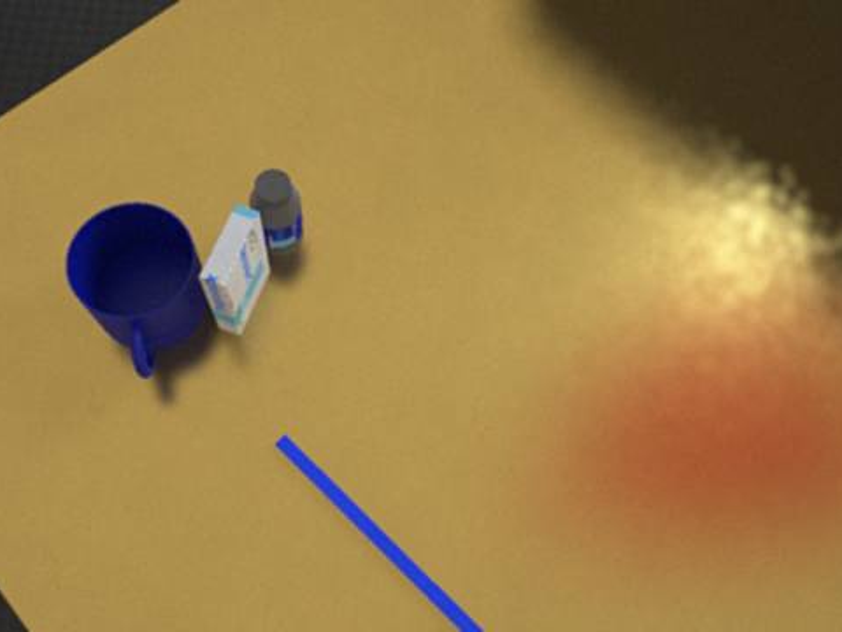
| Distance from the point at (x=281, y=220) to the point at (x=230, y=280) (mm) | 86 mm |
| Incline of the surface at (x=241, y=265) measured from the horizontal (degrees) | 88 degrees |
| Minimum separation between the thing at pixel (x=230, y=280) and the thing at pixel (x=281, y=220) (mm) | 16 mm |
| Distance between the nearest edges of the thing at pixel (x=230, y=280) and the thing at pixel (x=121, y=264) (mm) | 16 mm |
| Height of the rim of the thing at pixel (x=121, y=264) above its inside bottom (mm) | 76 mm |
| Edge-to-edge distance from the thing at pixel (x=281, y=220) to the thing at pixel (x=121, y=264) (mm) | 54 mm |
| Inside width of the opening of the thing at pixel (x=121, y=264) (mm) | 96 mm |
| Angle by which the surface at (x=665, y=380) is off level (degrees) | 0 degrees |
